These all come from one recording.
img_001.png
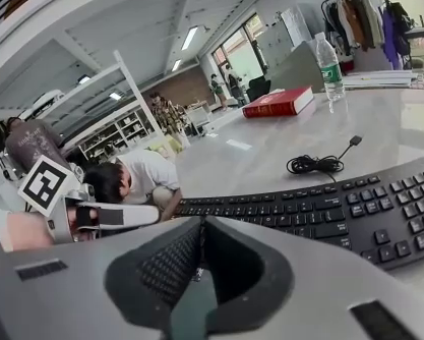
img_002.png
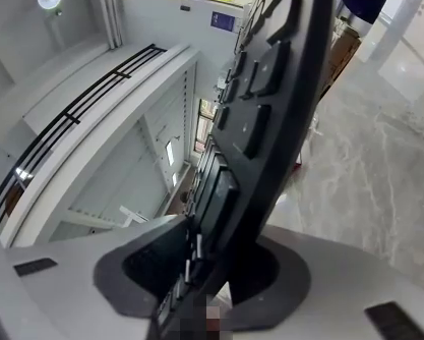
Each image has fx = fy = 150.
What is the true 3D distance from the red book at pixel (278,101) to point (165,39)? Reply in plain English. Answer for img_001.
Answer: 393.2 centimetres or so.
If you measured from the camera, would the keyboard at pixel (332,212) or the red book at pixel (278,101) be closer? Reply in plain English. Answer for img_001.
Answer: Going with the keyboard.
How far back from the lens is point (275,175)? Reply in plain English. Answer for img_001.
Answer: It's about 30.8 centimetres away.
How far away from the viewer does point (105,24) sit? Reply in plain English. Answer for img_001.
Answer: The camera is 141.1 centimetres from point (105,24).
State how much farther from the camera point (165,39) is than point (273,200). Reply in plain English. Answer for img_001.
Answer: Point (165,39) is farther by 258.2 centimetres.
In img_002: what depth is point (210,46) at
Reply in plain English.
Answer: Maybe 244.0 centimetres.
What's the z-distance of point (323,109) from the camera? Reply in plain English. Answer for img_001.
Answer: 42.1 centimetres, roughly.
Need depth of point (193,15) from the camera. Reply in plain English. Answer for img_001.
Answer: Approximately 235.4 centimetres.
